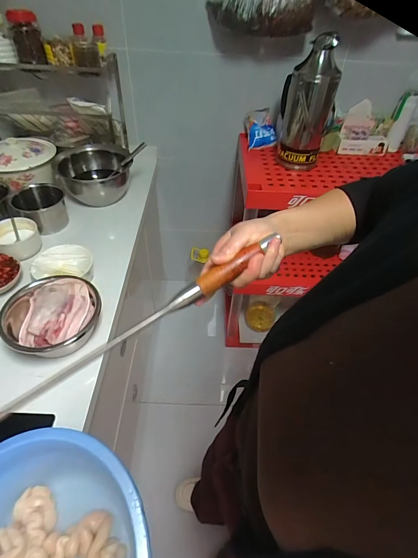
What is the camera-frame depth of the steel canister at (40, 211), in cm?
104.1
